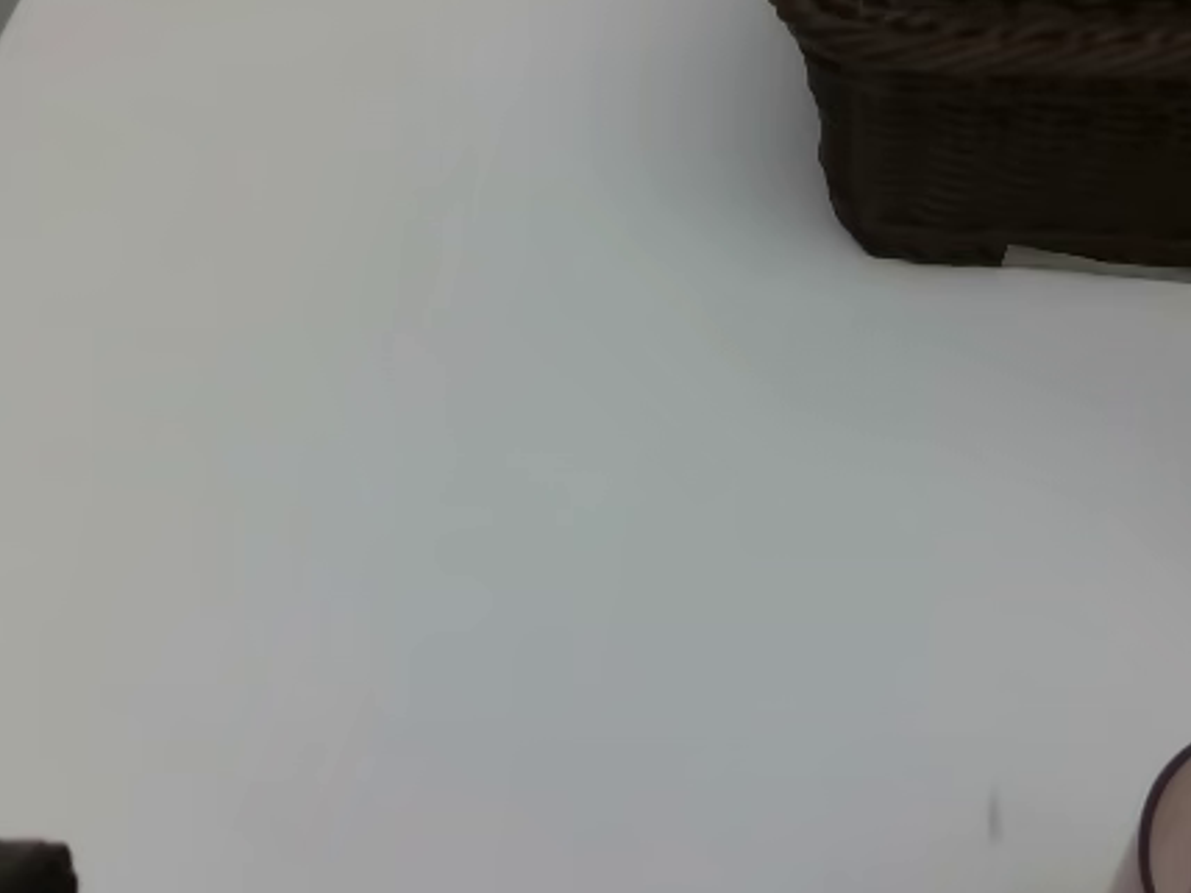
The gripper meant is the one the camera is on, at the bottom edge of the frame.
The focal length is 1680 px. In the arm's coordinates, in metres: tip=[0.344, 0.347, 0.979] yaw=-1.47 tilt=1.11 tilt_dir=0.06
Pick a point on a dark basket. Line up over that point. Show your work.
Dark basket: at (1120, 29)
Spot straight below the gripper: below the image
Offset right in the image: about 0.152 m
Offset up in the image: about 0.324 m
Image right, in the arm's axes = (cos(yaw), sin(yaw)) = (cos(-1.47), sin(-1.47)) = (0.101, -0.995)
Image up, in the arm's axes = (-sin(yaw), cos(yaw)) = (0.995, 0.101)
Move = offset right * image right + offset up * image up = 0.152 * (0.101, -0.995) + 0.324 * (0.995, 0.101) = (0.338, -0.119) m
Target = tip + move = (0.344, 0.347) + (0.338, -0.119) = (0.682, 0.228) m
Distance to move = sqrt(0.338^2 + (-0.119)^2) = 0.358 m
Lined up before moving (within 0.02 m)? 0.358 >= 0.02, so no
